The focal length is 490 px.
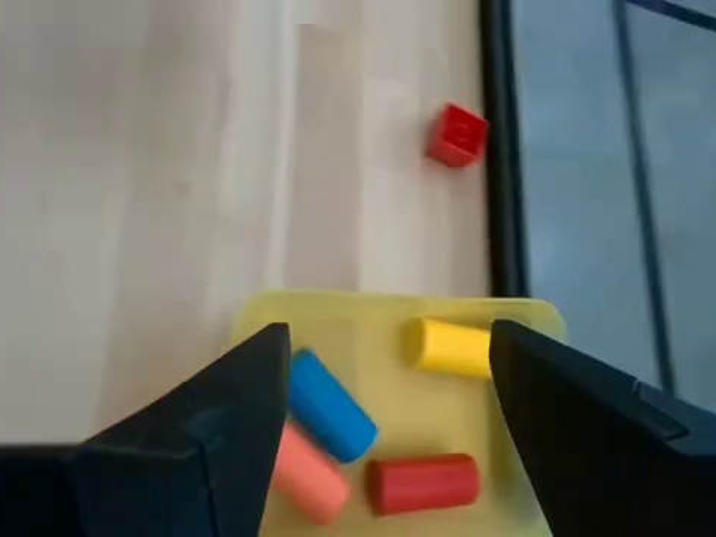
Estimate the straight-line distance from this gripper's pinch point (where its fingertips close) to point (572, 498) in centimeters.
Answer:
4.6

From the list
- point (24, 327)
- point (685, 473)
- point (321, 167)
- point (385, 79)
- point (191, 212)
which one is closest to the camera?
point (685, 473)

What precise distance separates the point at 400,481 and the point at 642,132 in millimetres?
1832

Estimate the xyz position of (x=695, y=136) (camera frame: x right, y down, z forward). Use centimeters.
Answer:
(124.3, -48.7, 181.7)

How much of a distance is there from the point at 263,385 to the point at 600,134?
5.982 feet

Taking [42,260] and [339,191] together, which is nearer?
[42,260]

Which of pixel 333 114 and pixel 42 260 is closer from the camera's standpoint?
pixel 42 260

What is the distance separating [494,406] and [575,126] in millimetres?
1527

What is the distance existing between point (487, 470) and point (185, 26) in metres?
0.340

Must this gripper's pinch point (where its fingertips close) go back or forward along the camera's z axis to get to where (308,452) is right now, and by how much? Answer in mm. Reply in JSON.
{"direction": "forward", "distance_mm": 139}

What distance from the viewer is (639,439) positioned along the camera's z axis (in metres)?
0.063

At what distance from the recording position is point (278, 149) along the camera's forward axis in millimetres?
305

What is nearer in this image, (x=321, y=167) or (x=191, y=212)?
(x=191, y=212)

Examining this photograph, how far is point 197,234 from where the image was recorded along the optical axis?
27.7 cm

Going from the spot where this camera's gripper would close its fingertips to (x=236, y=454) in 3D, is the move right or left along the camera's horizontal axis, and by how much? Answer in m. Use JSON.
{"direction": "left", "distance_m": 0.024}

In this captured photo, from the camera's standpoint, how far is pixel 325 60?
0.330 m

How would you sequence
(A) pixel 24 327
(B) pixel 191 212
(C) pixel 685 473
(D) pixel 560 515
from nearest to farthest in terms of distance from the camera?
(C) pixel 685 473 < (D) pixel 560 515 < (A) pixel 24 327 < (B) pixel 191 212

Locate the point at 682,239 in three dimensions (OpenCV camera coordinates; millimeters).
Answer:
(1113, -100, 1695)

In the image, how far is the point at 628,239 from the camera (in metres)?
1.602

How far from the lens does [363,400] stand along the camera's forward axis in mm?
295

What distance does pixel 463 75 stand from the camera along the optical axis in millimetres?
372

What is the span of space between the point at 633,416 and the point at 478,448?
27.0cm

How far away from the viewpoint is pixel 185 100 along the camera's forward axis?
11.38 inches

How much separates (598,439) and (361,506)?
23.7 centimetres

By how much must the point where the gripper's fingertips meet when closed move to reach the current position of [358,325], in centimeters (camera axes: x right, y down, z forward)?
(-0.6, 1.7, 19.4)

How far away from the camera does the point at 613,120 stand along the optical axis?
1.675 m

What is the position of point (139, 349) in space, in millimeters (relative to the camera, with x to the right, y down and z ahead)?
(-118, 44, 255)
